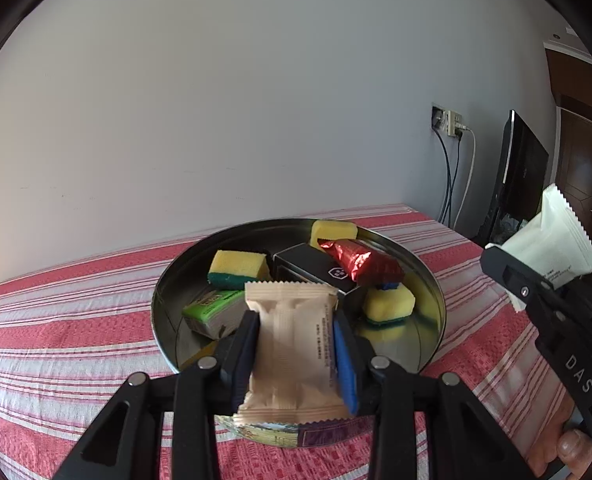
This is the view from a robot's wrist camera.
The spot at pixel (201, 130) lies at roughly 357 mm from the camera.
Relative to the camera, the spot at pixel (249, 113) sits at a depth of 373 mm.
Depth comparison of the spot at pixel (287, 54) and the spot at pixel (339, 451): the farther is the spot at pixel (287, 54).
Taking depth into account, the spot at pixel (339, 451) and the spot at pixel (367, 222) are 431 mm apart.
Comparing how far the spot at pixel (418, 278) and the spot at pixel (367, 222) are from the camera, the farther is the spot at pixel (367, 222).
